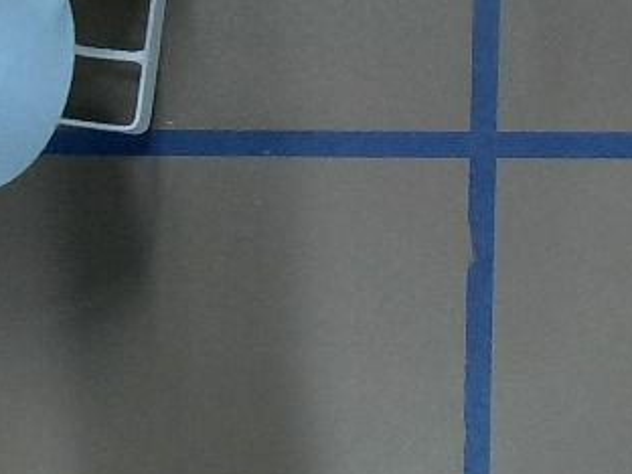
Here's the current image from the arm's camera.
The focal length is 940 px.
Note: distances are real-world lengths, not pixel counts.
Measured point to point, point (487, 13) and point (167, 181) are 5.3 in apart.
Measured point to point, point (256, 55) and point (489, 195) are 4.0 in apart.
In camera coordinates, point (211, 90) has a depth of 14.0 in.
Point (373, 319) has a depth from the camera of 13.9 in.
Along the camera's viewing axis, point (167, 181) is 14.1 in out.
